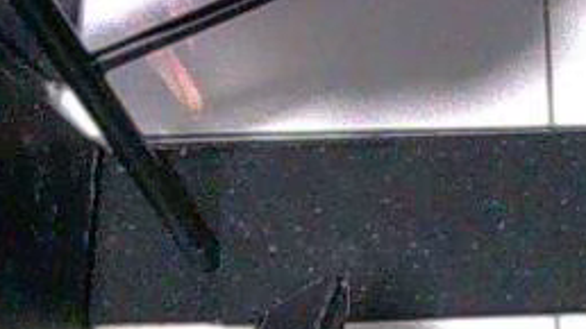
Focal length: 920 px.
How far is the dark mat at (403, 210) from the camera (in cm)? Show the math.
Physical span ≈ 12.6 cm
Opposite edges: (401, 142), (407, 317)
Apparent span = sqrt((407 - 401)^2 + (317 - 142)^2) = 175 px
Distance from the camera = focal length * physical span / apparent span = 920 * 12.6 / 175 = 66.2 cm
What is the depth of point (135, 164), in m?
0.577
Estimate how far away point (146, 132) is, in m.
0.680
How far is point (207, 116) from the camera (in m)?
0.680
